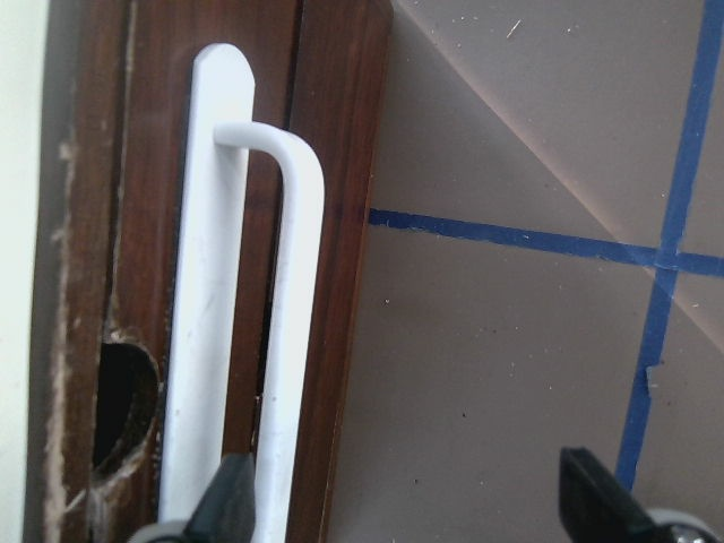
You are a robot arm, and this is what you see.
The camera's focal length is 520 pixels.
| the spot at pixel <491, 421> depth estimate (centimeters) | 29.3 |
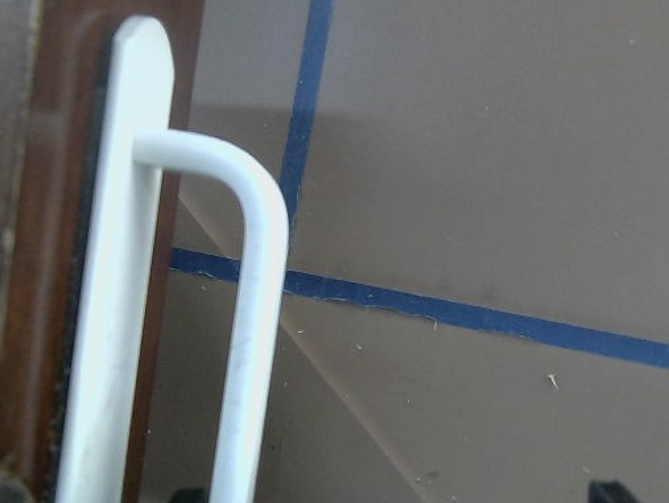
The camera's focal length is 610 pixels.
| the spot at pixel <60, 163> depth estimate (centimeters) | 11.2 |
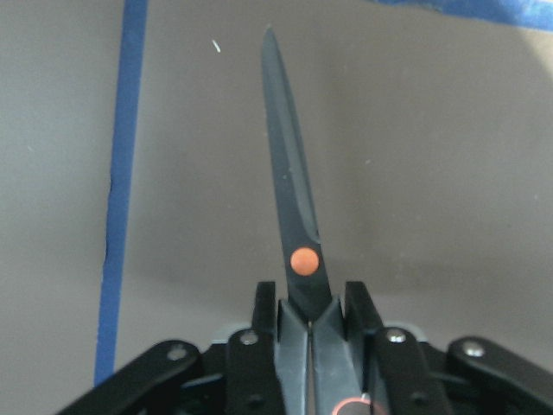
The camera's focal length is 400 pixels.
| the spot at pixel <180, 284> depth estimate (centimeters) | 18.8 |
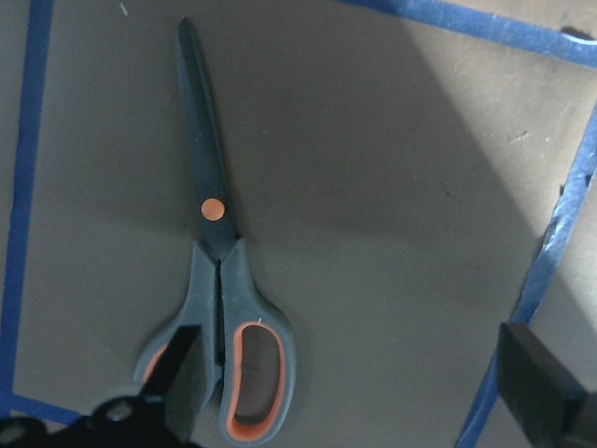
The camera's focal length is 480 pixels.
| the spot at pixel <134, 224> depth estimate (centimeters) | 22.7 |
